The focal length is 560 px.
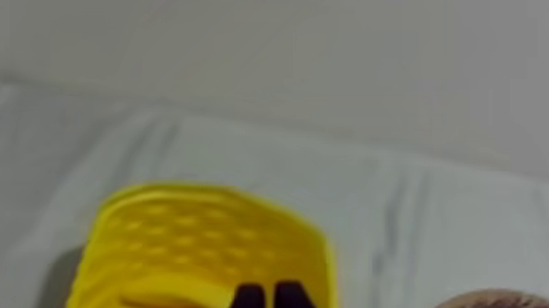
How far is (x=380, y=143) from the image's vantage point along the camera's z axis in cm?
78.1

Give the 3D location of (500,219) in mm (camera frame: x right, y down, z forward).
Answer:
(306, 87, 704)

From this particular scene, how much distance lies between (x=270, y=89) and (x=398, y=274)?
29.9 centimetres

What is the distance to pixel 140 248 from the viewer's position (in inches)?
18.74

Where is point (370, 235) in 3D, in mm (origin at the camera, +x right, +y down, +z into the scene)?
(111, 94, 637)

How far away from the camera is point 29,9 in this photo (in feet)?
2.236

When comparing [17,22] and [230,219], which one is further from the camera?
[17,22]

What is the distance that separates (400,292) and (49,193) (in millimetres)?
402

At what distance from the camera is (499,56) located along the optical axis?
698mm

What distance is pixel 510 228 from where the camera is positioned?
0.692 metres

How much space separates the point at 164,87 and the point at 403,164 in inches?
13.62

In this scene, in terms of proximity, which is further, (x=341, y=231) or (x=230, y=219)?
(x=341, y=231)

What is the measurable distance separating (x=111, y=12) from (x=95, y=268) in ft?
1.260

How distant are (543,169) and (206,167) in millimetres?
516

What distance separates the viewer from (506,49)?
2.271 ft

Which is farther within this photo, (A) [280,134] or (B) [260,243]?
(A) [280,134]

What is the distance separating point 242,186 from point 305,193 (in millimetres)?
77

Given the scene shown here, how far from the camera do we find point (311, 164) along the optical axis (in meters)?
0.715

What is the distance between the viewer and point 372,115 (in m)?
0.761

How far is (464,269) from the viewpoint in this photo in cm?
62.4

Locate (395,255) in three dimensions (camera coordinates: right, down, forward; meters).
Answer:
(0.140, 0.116, 0.621)
